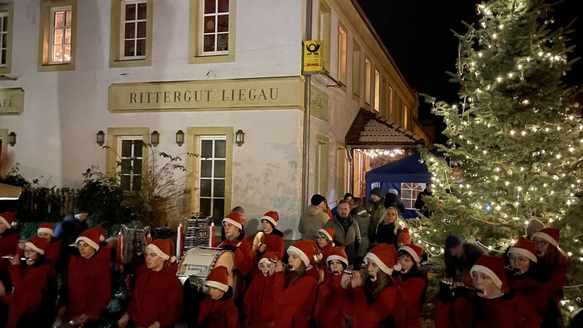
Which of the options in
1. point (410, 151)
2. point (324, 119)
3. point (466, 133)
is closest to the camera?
point (466, 133)

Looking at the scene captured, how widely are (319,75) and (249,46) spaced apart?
210 cm

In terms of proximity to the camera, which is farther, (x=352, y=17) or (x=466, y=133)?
(x=352, y=17)

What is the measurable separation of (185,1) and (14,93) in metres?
5.81

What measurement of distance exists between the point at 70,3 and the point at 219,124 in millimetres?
5632

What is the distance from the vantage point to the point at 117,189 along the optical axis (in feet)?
35.5

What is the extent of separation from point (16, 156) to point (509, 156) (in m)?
12.7

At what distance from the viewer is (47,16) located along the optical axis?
1314cm

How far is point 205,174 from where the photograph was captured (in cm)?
1187

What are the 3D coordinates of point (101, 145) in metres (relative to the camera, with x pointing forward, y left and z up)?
(12.40, 5.06, 0.48)

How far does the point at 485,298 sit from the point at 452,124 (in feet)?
12.6

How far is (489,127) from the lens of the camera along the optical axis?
689 centimetres

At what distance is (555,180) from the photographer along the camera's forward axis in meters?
6.47

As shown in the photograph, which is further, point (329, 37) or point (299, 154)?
point (329, 37)

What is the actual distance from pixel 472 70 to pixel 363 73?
11397mm

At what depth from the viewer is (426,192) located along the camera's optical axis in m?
11.2

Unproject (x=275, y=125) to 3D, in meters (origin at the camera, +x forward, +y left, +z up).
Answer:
(11.12, 0.38, 0.92)

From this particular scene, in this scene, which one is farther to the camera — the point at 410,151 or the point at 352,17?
the point at 410,151

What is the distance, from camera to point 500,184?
6.77 metres

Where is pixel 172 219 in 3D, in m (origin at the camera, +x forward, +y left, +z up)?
(11.55, 2.96, -1.38)

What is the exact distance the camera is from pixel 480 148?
6957 millimetres

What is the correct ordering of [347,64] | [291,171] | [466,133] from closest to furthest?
[466,133]
[291,171]
[347,64]

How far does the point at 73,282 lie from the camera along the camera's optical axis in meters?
5.19
